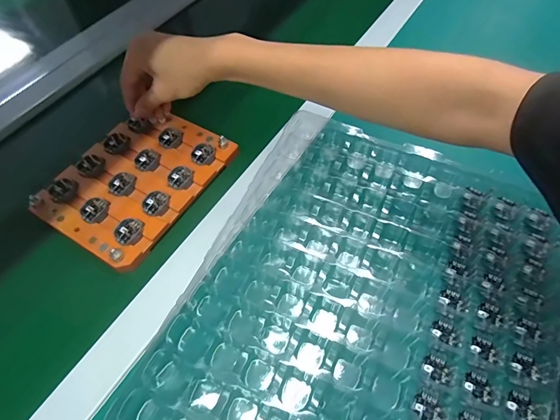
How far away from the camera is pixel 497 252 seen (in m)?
0.36

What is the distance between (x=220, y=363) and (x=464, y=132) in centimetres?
27.2

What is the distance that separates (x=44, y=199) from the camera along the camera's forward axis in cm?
40.5

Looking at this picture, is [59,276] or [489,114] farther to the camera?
[59,276]

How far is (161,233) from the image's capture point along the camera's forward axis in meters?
0.39

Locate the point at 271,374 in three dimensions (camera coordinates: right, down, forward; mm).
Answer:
(-7, 134, 306)

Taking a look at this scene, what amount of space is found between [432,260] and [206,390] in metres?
0.23

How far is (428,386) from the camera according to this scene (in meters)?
0.30

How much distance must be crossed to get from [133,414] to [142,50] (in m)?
0.33

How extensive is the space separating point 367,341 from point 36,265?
14.86 inches

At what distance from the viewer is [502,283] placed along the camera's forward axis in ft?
1.12

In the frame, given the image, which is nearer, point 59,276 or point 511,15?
point 59,276

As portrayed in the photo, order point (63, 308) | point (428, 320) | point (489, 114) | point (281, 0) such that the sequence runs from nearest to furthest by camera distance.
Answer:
point (489, 114), point (428, 320), point (63, 308), point (281, 0)

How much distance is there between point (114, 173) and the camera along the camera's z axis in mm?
427

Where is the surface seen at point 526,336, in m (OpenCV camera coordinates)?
(0.206, 0.106, 0.315)

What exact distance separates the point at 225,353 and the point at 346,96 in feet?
0.80

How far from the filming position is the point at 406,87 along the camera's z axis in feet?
0.99

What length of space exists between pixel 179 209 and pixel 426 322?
26.2cm

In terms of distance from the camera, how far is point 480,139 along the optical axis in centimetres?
29.6

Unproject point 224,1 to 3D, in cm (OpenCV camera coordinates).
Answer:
(-16.7, -62.9, 113.5)

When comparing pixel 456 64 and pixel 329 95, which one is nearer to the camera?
pixel 456 64

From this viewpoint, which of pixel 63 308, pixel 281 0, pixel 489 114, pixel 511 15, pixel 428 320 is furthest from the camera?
pixel 281 0

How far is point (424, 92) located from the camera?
11.71 inches
